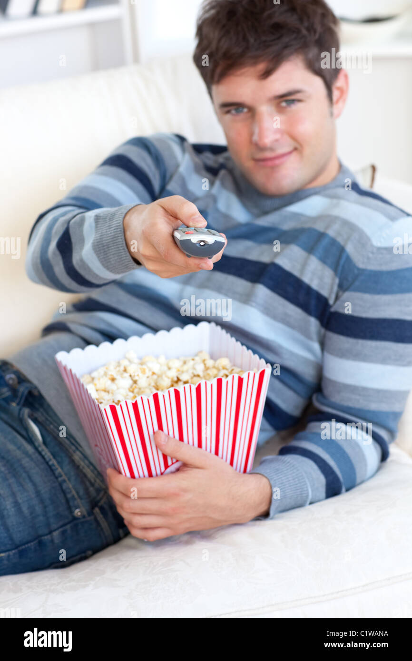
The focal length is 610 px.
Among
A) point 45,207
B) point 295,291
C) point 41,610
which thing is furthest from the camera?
point 45,207

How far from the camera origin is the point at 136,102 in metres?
1.35

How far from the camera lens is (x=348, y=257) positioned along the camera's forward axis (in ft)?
3.22

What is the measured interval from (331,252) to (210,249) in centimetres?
39

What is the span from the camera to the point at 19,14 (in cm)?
155

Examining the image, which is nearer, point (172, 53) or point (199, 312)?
point (199, 312)

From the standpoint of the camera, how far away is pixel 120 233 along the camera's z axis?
858mm

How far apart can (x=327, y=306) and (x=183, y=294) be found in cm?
26

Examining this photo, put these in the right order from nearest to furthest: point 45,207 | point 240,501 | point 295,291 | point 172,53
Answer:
point 240,501, point 295,291, point 45,207, point 172,53

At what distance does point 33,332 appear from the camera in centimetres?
125

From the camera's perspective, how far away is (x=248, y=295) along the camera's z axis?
3.43ft

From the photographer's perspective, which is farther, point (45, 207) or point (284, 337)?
point (45, 207)

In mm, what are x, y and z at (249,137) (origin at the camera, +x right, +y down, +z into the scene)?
(79, -349, 1096)

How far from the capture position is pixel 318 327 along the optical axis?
101cm

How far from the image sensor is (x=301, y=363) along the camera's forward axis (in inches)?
40.3

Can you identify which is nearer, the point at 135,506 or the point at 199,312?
the point at 135,506

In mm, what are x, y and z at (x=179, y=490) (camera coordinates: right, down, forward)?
(-35, 211, 799)

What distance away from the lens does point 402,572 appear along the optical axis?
71 centimetres

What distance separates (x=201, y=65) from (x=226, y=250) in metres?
0.35

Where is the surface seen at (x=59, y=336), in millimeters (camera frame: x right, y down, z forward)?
(-266, 11, 1103)

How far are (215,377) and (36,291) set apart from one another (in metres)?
0.57

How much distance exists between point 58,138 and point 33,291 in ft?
1.03

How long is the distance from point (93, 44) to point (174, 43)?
0.24 meters
